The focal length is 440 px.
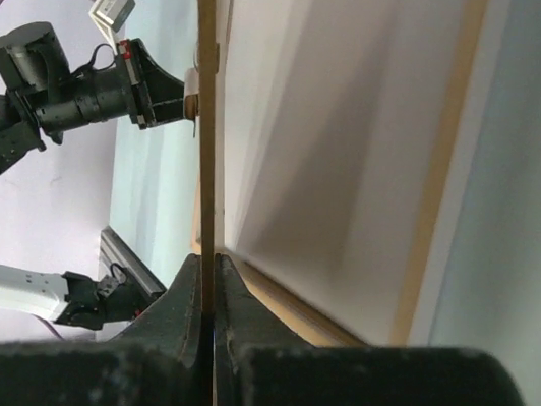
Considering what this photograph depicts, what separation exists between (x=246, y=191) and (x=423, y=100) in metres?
0.23

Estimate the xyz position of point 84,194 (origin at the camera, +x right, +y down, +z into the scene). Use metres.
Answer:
(-0.437, -0.019, 0.982)

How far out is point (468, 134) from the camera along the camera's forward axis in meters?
0.28

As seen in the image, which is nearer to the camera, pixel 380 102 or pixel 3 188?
pixel 380 102

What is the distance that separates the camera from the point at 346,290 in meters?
0.36

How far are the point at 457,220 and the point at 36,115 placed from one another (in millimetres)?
446

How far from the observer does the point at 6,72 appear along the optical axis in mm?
445

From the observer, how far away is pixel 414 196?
0.31 meters

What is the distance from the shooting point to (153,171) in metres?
0.74

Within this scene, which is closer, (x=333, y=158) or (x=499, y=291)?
(x=499, y=291)

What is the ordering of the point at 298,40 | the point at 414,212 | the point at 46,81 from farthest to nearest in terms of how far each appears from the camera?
the point at 46,81, the point at 298,40, the point at 414,212

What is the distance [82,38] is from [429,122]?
2.742ft

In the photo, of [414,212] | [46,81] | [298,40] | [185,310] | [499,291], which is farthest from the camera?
[46,81]

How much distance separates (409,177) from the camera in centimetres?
31.1

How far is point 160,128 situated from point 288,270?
1.332 ft

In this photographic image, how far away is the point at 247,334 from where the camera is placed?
0.259ft

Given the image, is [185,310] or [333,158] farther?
[333,158]

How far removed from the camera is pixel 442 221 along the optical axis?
0.952 ft

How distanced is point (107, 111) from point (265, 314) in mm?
462

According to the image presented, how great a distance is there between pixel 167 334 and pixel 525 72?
0.25 meters

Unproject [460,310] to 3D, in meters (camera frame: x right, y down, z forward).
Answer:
(0.113, 0.065, 0.280)

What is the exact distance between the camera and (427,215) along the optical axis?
11.78 inches

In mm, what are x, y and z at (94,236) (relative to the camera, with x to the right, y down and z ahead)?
(-431, 82, 1021)
